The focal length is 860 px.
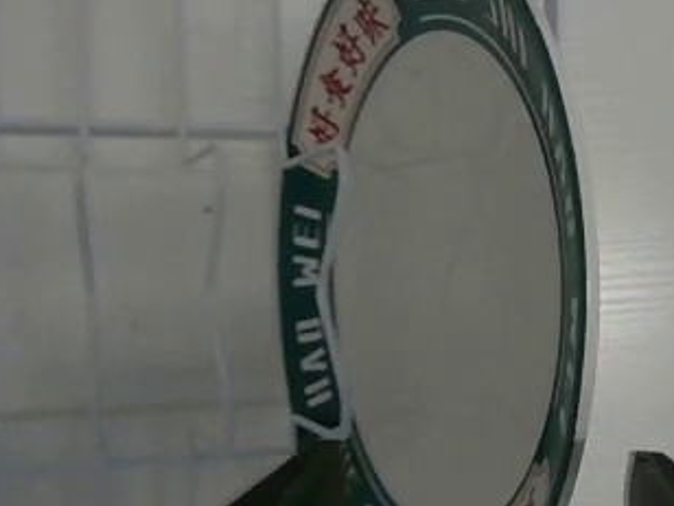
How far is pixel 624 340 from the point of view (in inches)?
13.00

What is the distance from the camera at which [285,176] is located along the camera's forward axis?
0.31 meters

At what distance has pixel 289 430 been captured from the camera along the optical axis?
318 mm

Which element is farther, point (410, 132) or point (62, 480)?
point (62, 480)

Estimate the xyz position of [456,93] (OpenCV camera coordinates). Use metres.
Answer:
(0.029, -0.038, 0.209)

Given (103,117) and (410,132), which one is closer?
(410,132)

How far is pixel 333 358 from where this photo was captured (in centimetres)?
27.7

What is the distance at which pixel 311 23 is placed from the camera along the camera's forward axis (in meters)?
0.33

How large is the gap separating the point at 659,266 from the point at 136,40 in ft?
0.69

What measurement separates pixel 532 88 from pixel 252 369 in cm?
17.6

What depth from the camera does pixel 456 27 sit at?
208mm

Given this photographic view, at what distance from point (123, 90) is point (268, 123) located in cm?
4.9

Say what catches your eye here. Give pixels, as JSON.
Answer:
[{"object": "teal-rimmed plate", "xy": [449, 279]}]

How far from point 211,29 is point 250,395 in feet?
0.42

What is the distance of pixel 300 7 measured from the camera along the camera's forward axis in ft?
1.07

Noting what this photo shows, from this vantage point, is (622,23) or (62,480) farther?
(622,23)

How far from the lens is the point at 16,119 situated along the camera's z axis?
1.038 feet

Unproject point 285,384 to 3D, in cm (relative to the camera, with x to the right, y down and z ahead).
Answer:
(-1.8, 4.8, 31.8)
